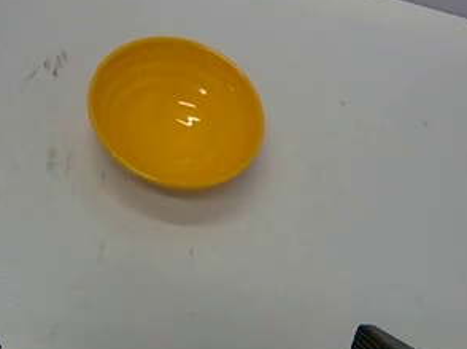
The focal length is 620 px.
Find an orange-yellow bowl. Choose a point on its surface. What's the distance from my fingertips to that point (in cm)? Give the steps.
Where the fingertips would meet: at (171, 336), depth ≈ 14.9 cm
Orange-yellow bowl: at (175, 111), depth ≈ 47.1 cm
Forward = object depth − fingertip depth = 47.1 − 14.9 = 32.2 cm
Right of the fingertips ≈ -1.0 cm
Down from the fingertips ≈ -13.2 cm
Distance = √(forward² + right² + down²) = √(32.2² + (-1.0)² + (-13.2)²) = 34.8 cm
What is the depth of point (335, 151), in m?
0.516
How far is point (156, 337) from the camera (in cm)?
41.8
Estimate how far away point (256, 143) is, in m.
0.449
